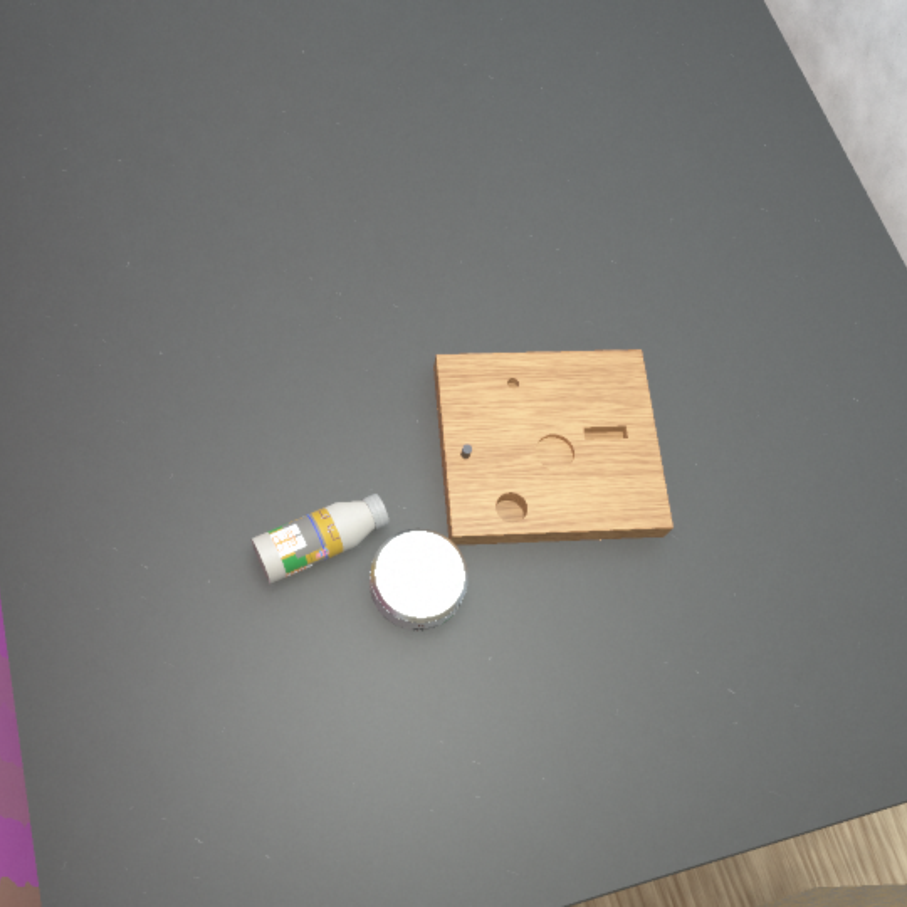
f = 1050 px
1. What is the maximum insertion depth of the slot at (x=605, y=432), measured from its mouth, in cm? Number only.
1.3
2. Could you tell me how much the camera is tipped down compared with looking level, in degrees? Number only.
66
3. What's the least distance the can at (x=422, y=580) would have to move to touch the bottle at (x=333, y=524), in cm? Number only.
1.3
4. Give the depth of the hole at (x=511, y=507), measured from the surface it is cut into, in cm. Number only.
2.1
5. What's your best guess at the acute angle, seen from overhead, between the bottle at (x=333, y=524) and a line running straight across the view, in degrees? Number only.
27
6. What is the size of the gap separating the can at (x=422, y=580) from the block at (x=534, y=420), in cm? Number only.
0.5
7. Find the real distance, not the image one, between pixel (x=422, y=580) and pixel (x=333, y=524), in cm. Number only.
9.1
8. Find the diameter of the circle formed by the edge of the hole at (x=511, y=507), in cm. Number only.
2.9
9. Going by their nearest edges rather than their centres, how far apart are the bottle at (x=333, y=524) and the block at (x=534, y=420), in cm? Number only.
5.5
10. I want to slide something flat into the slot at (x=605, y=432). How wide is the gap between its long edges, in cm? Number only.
1.3
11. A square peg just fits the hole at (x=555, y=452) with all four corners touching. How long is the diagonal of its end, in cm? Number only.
3.6
